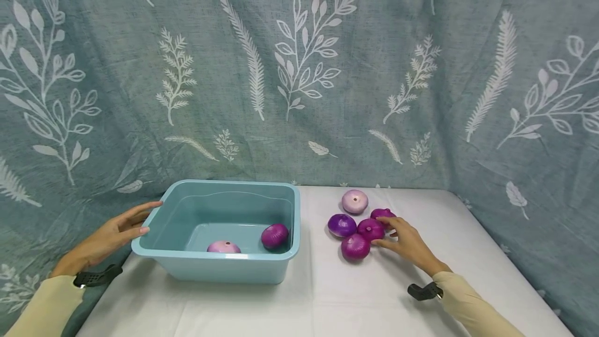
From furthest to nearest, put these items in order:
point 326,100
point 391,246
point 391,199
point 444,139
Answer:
point 391,199 > point 444,139 > point 326,100 > point 391,246

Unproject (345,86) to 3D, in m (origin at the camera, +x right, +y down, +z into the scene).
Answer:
(0.138, -0.238, 0.607)

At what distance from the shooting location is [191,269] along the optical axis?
0.519 meters

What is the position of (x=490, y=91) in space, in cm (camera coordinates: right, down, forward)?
(47.2, -20.2, 55.3)

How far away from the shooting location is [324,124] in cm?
65.1

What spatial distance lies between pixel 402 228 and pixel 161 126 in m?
0.698

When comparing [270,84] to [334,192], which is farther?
[334,192]

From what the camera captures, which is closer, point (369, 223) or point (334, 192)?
point (369, 223)

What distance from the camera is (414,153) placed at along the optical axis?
0.739 m

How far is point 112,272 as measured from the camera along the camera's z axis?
0.424m

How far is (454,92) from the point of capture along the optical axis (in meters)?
0.554

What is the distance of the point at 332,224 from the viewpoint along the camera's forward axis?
2.140 ft

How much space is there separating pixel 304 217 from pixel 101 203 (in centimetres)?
52.6

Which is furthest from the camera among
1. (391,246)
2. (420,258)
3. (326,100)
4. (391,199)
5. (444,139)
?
(391,199)

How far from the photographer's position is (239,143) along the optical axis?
73.0 cm

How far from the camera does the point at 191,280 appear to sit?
544mm

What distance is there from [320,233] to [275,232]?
14.8 cm

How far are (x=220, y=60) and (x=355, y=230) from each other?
601 millimetres

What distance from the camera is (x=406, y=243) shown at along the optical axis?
0.524m

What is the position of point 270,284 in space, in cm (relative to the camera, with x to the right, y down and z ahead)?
(-5.2, 30.8, 54.9)

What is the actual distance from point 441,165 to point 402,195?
0.550ft

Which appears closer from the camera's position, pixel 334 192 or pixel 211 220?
pixel 211 220

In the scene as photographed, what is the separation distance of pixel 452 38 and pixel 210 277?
0.785 m
